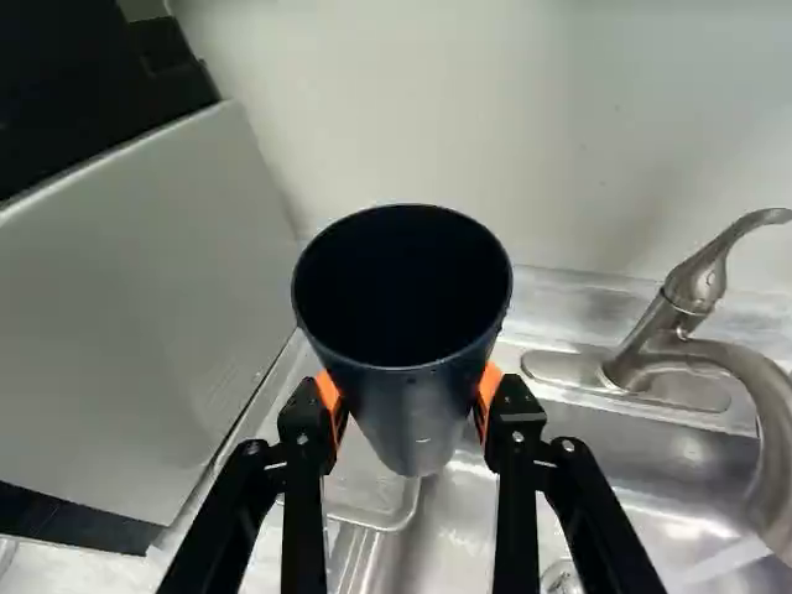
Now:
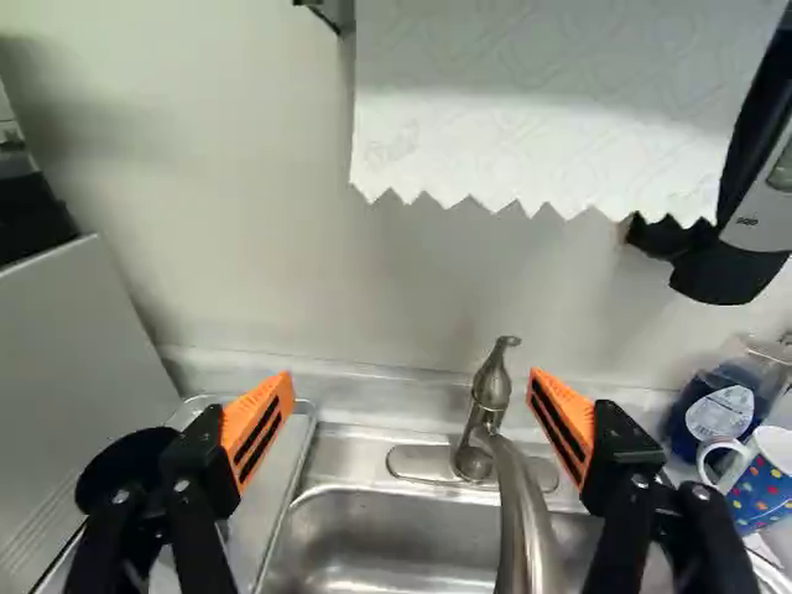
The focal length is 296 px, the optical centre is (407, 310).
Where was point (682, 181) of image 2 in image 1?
out of view
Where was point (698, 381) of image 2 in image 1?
out of view
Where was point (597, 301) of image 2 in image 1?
out of view
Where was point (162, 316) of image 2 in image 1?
[288, 209]
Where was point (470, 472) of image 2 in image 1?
[626, 382]
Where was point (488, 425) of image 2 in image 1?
[677, 330]
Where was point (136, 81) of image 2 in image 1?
out of view
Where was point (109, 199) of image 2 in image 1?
[232, 64]
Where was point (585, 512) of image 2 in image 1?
[759, 436]
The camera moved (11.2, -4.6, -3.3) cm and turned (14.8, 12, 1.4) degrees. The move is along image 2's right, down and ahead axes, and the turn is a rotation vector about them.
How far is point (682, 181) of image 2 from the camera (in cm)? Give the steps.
Same point in image 1: out of view, so can't triangulate
Depth by eye ≈ 15.7 cm
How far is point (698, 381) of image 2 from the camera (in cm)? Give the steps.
Same point in image 1: out of view, so can't triangulate
Depth by eye ≈ 42.7 cm
